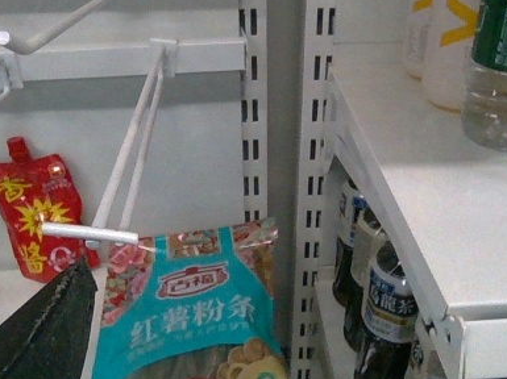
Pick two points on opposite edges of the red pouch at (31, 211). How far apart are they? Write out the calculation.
Actual span ≈ 8.8 cm
Edges: (4, 222), (78, 192)
Apparent span = √((78 - 4)² + (222 - 192)²) = 80 px
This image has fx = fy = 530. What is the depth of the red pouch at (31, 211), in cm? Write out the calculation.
Distance = focal length · actual span / apparent span = 530 · 8.8 / 80 = 58.3 cm
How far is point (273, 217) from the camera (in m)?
0.638
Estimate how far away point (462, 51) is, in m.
0.413
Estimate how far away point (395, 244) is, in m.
0.343
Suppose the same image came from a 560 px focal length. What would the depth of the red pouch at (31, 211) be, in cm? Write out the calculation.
Distance = focal length · actual span / apparent span = 560 · 8.8 / 80 = 61.6 cm
